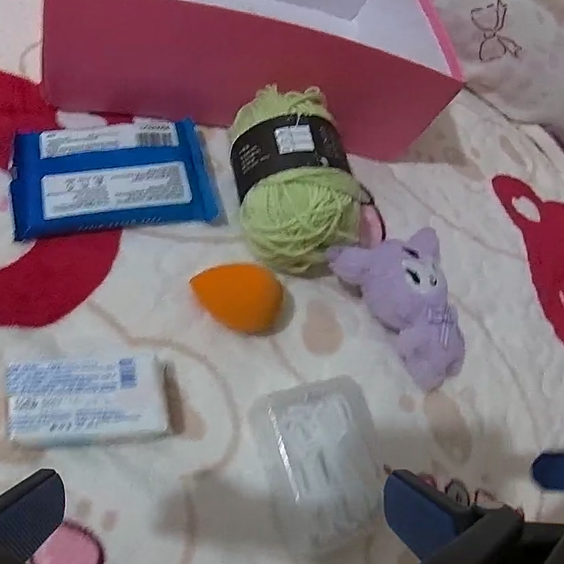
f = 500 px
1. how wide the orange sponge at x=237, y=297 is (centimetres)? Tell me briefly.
Around 5.2 cm, I'd say.
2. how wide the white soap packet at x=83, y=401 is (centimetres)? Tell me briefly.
Around 4.3 cm, I'd say.
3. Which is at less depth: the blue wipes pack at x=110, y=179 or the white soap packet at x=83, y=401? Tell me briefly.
The white soap packet, it seems.
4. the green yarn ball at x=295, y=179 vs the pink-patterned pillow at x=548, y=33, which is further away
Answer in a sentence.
I'd go with the pink-patterned pillow.
